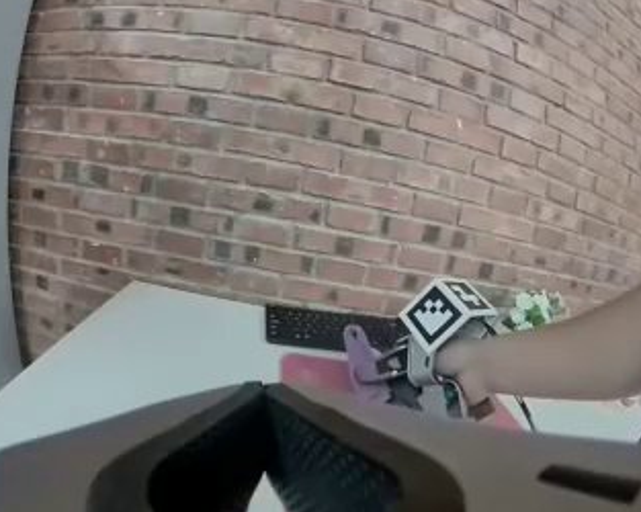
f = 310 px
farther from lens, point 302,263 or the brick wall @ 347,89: point 302,263
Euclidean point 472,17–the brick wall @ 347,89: 0.352 m
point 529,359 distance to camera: 0.293 m
